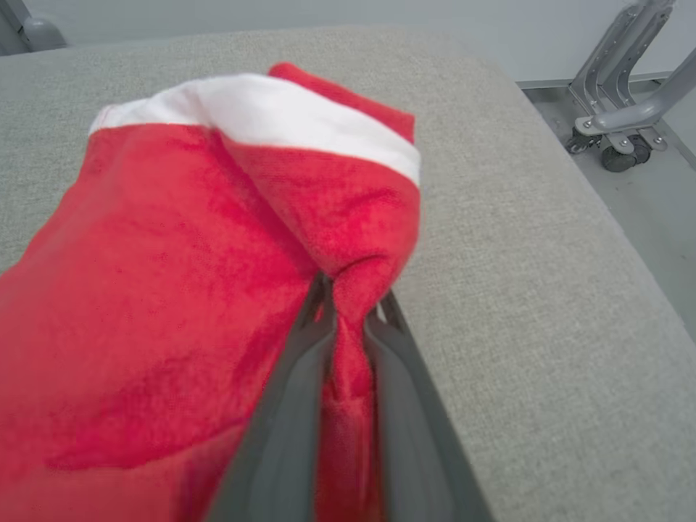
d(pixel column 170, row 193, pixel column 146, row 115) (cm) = 4.2
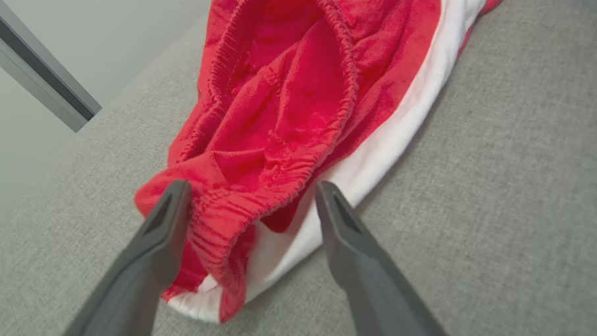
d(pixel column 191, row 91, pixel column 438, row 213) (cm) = 19.7
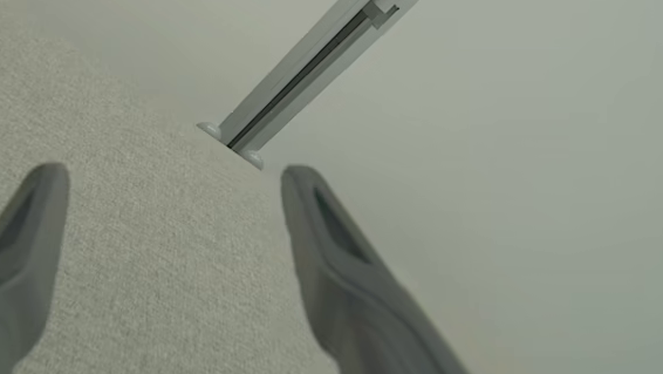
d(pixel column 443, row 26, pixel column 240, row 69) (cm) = 25.2
